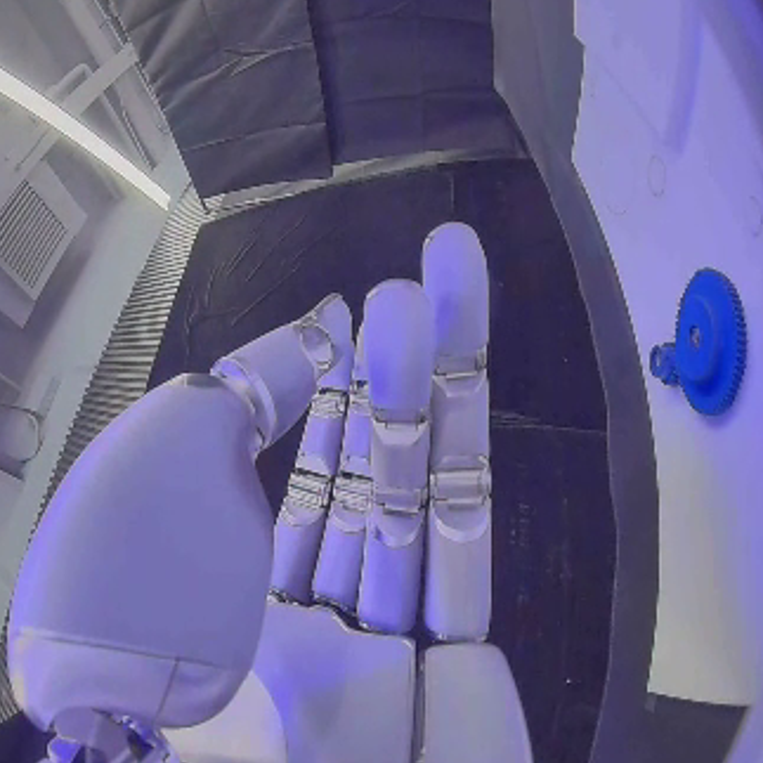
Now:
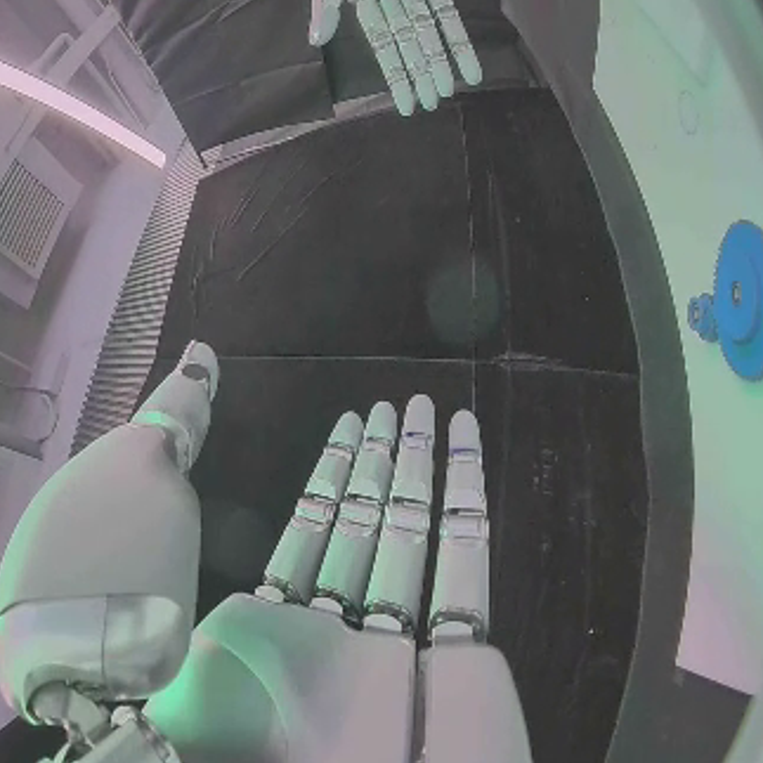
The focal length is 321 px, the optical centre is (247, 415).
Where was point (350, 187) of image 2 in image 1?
[344, 246]
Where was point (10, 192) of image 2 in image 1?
[17, 210]
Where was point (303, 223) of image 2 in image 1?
[297, 276]
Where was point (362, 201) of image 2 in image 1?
[354, 260]
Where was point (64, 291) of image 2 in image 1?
[60, 316]
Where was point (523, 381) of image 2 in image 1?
[501, 438]
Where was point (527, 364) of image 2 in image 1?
[506, 422]
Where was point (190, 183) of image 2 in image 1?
[191, 227]
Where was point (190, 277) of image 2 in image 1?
[184, 318]
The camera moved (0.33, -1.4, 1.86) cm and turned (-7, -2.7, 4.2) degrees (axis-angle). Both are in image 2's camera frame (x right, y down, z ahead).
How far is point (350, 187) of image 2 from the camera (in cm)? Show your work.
In image 1: (344, 246)
Lens distortion: too large to triangulate
Depth ≈ 90.5 cm
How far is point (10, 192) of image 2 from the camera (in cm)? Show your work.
In image 1: (17, 210)
Lens distortion: too large to triangulate
Depth ≈ 133.7 cm
